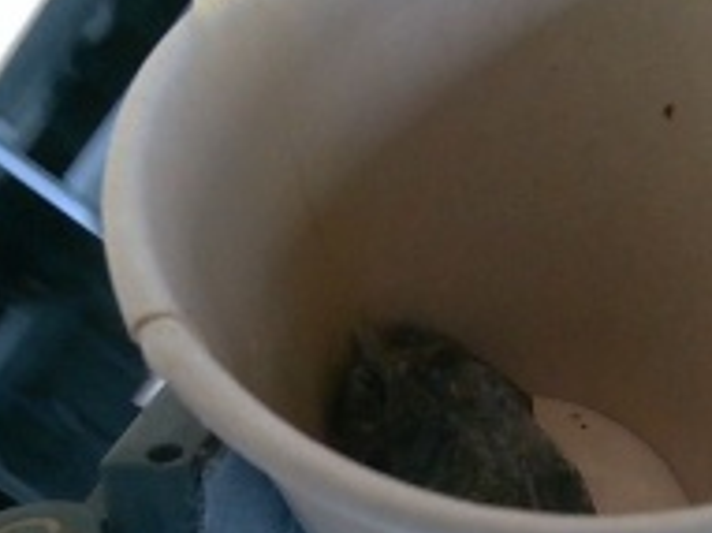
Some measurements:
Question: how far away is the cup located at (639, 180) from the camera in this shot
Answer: ~10.5 centimetres

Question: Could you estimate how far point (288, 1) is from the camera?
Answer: ~8.3 centimetres

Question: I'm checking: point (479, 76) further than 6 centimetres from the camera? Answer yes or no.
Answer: yes

